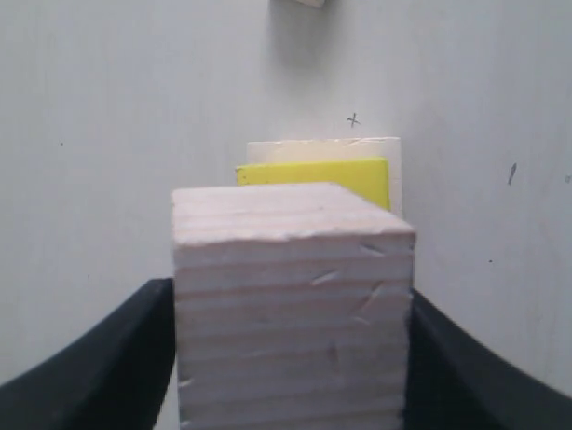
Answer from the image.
estimated depth of the spot at pixel <103, 195> (millimeters) ... 348
greater camera distance (the spot at pixel <489, 82>, the spot at pixel <35, 19>) ... spot at pixel <35, 19>
depth reading for the spot at pixel <119, 173> (millimeters) ... 343
depth at the spot at pixel <295, 322> (millimeters) ... 94
the spot at pixel <456, 145> depth (millimeters) ... 298
range to the spot at pixel <292, 380> (millimeters) ... 97
the spot at pixel <103, 195>–the spot at pixel <456, 145> distance (millimeters) ... 255
